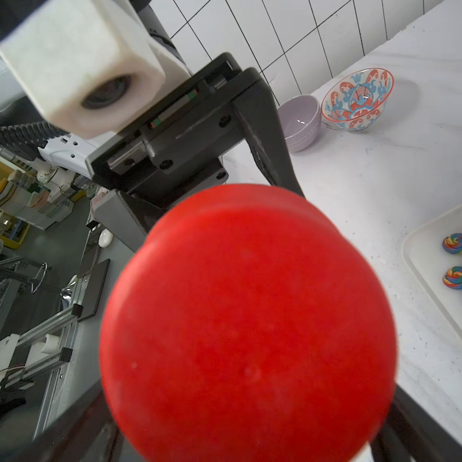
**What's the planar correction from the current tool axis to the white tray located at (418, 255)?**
right by 0.225 m / down by 0.091 m

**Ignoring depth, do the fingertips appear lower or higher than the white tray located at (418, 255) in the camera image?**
lower

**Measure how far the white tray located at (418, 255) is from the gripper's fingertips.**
~0.333 m

